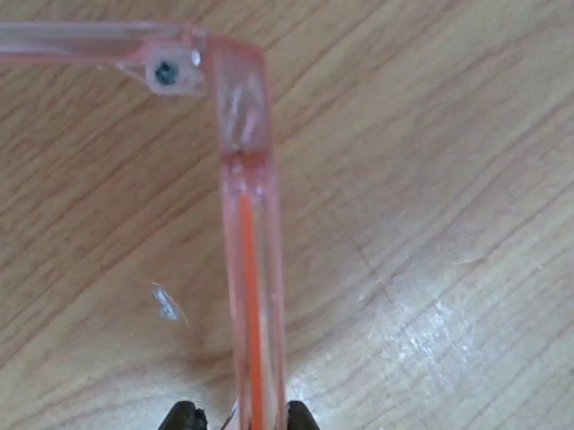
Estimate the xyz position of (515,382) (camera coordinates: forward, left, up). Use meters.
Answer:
(0.111, -0.045, -0.034)

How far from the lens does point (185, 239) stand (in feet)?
0.319

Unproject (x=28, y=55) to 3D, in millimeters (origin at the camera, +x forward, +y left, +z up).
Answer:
(87, 43, 27)

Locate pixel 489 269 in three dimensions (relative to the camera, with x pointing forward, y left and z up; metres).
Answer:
(0.105, -0.038, -0.010)

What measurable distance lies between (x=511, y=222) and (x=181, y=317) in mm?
64

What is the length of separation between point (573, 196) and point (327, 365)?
5.5cm

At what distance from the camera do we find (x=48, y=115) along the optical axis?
90 mm

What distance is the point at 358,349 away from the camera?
10.6cm

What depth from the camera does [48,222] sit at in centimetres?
9.4

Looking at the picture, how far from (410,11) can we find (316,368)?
0.219 feet

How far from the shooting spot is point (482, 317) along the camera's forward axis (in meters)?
0.107

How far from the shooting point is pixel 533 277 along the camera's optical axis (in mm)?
106

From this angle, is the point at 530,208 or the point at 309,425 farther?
the point at 530,208

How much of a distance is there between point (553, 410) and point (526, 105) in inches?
2.44

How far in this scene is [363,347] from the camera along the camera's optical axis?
0.347 ft

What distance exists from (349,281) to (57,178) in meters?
0.056

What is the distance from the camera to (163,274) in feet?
0.322

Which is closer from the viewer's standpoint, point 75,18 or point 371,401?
point 75,18

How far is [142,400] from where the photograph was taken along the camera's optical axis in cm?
10.3

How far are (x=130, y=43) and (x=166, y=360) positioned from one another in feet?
0.191
